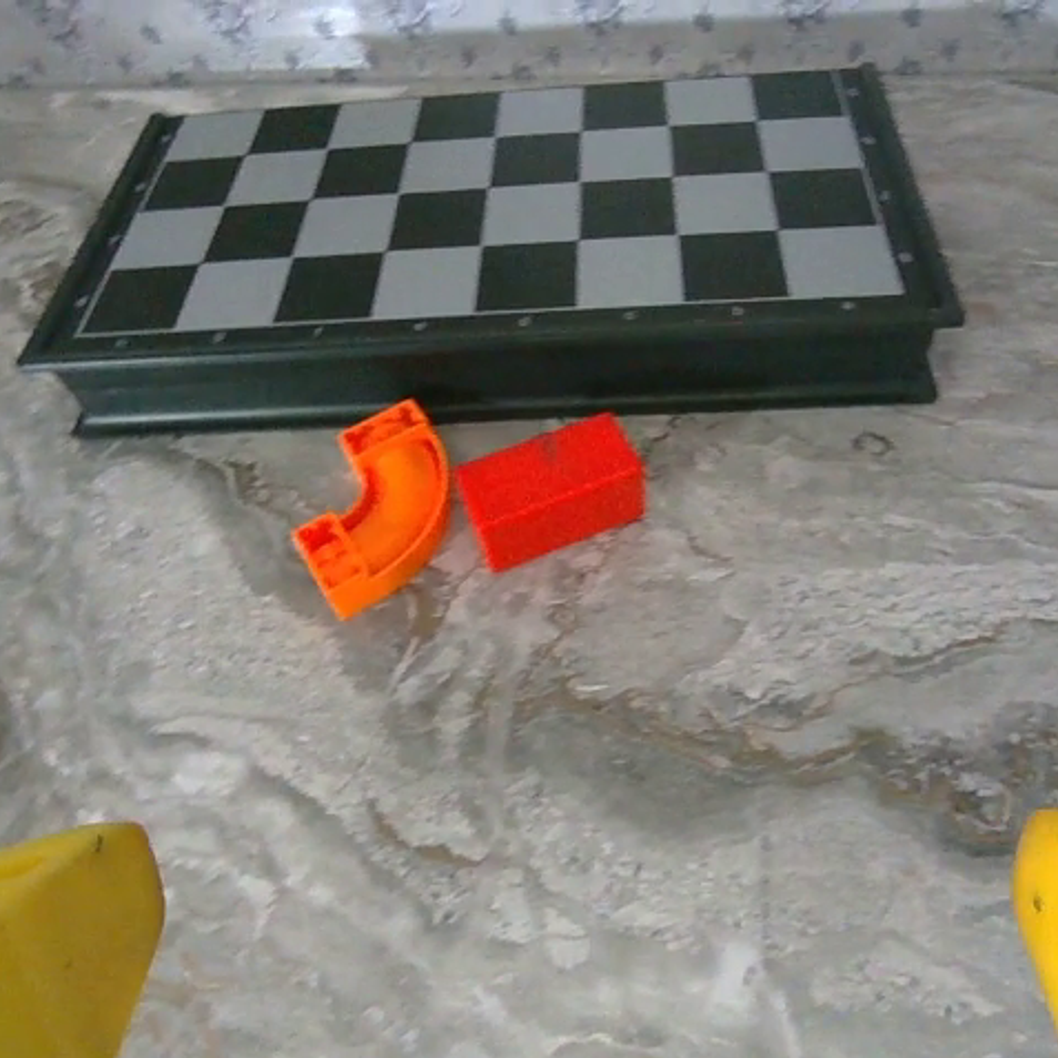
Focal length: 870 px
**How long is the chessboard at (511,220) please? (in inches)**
Approximately 13.9 in

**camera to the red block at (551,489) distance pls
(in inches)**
Approximately 11.5 in

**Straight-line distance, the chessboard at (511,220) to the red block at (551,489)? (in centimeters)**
Approximately 13.3 cm

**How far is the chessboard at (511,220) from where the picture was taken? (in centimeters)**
Approximately 35.8 cm

